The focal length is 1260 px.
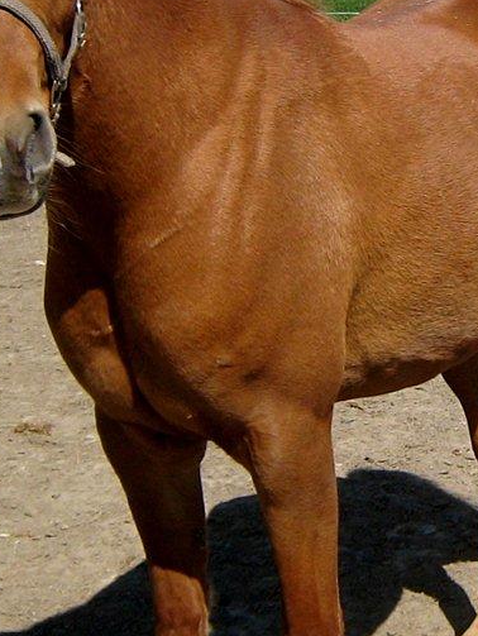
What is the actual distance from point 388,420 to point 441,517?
0.85 meters

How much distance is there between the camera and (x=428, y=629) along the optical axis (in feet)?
13.3

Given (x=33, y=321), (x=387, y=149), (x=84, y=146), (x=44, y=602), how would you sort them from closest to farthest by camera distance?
(x=84, y=146) < (x=387, y=149) < (x=44, y=602) < (x=33, y=321)

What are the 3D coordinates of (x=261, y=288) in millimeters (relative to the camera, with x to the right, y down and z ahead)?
(45, -60, 2576)

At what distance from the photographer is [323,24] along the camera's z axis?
3009mm

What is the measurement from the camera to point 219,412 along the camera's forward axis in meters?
2.62

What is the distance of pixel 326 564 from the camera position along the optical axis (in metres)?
2.80

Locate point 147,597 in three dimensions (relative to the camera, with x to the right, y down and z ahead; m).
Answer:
(-0.30, 0.93, 4.25)

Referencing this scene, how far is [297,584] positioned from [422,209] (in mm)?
932

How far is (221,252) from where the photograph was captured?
2.54 m

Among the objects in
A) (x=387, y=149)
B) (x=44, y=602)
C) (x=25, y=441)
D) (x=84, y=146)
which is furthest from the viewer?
(x=25, y=441)

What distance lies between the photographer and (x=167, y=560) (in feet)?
10.2

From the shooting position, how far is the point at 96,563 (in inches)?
174

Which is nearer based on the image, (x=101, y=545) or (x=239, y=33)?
(x=239, y=33)

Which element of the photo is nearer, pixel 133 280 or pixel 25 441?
pixel 133 280

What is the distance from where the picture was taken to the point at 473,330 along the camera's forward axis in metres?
3.25

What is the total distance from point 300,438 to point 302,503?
147mm

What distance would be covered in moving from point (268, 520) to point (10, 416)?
3020 mm

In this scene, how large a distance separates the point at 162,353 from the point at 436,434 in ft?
9.61

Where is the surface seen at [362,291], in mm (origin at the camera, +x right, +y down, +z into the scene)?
(284, -61, 2902)

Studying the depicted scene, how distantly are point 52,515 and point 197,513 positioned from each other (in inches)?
69.0

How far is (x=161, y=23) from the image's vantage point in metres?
2.53

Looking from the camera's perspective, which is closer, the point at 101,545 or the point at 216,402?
the point at 216,402
